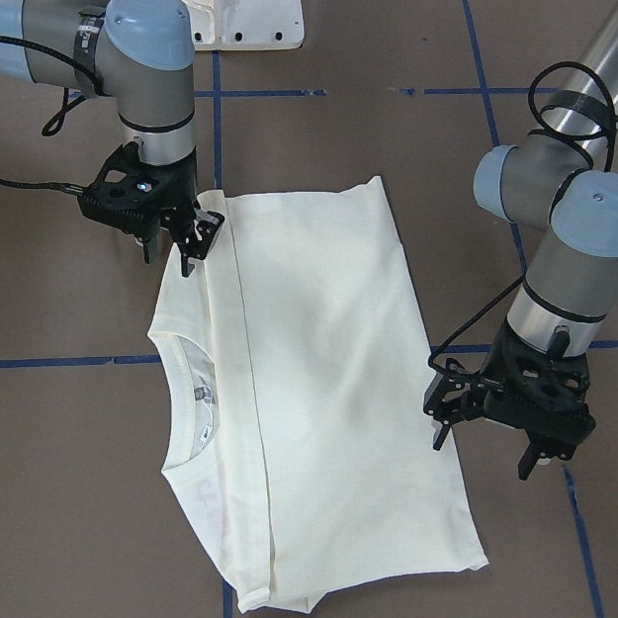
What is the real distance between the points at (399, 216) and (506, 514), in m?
0.39
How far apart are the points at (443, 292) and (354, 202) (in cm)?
16.5
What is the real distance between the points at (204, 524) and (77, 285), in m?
0.33
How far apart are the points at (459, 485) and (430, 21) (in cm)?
70.3
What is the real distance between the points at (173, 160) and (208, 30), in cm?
41.7
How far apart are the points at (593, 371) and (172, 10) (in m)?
0.65
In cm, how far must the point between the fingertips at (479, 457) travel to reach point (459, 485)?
6.4
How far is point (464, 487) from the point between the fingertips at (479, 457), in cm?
6.9
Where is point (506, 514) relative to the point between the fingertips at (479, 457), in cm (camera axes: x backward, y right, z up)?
-4.9, 4.6, -7.8
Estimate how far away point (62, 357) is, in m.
0.82
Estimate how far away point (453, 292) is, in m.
0.88
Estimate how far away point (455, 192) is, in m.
0.95
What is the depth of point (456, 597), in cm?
73.0
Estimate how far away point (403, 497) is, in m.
0.75
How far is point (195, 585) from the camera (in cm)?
72.8
